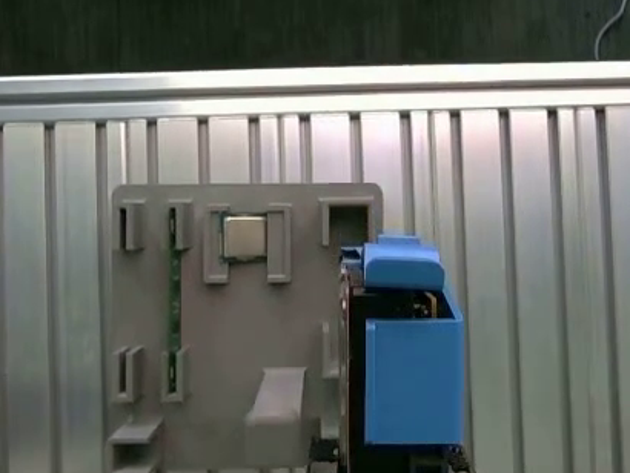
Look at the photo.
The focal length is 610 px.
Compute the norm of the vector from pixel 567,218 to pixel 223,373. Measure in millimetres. Close to 292 mm.
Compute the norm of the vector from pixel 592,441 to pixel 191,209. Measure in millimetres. Close to 359 mm.
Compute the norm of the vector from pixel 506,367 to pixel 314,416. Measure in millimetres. Close to 153 mm.
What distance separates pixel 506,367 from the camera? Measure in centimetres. Roughly 47.0 cm.
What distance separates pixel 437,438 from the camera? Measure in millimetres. I'd estimate 123 mm.
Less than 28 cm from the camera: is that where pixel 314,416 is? No.
